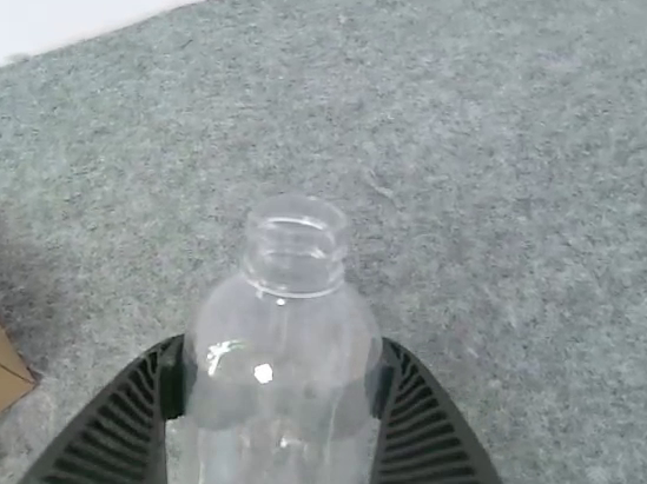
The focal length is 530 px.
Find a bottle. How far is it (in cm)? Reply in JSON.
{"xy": [256, 426], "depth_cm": 13.3}
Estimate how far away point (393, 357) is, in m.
0.124
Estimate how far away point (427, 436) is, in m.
0.097
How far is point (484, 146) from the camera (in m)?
0.289
